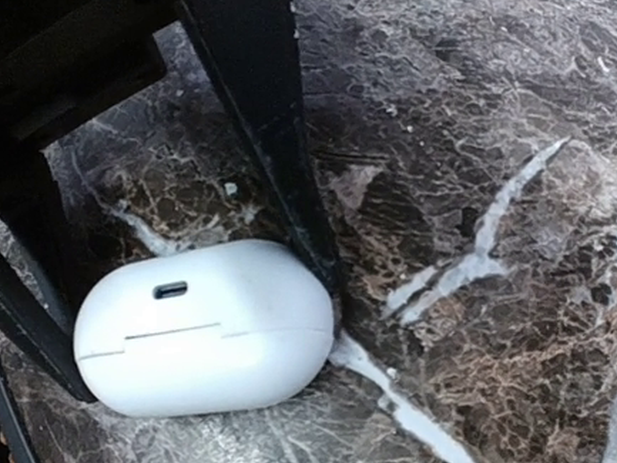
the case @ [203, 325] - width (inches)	1.5
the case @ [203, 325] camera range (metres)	0.102
